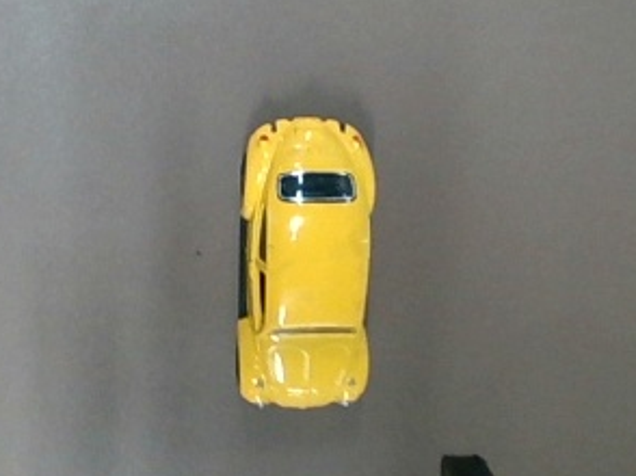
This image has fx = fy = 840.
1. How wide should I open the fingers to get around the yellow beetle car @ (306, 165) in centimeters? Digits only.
4.6
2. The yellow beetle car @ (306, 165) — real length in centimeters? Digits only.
10.6
